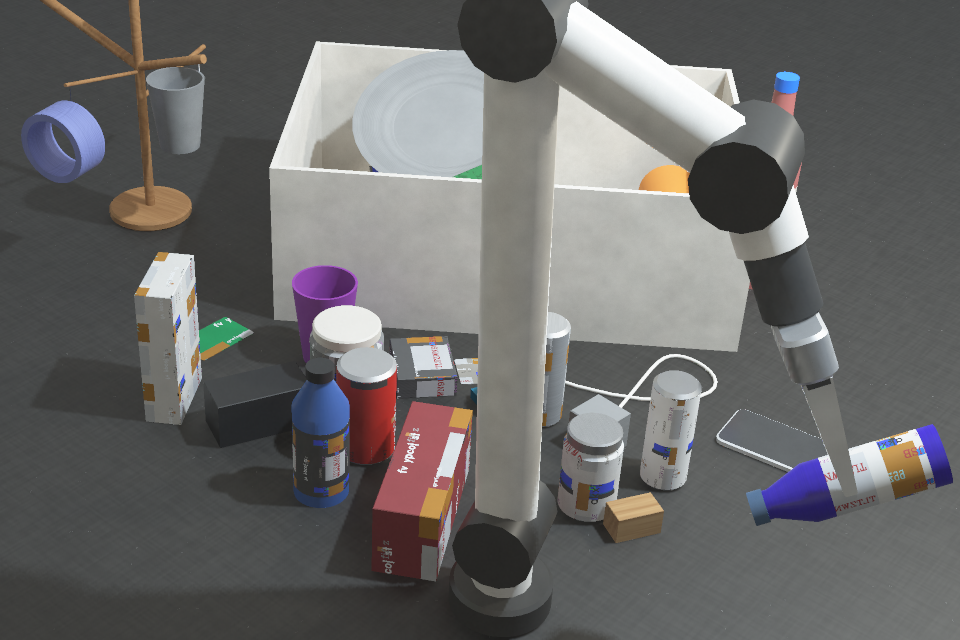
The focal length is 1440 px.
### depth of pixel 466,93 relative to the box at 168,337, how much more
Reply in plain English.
Looks like 0.39 meters.

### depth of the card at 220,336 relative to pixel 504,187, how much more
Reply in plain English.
Looks like 0.65 meters.

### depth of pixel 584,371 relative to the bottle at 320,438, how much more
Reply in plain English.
Looks like 0.29 meters.

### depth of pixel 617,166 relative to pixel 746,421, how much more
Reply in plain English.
Looks like 0.44 meters.

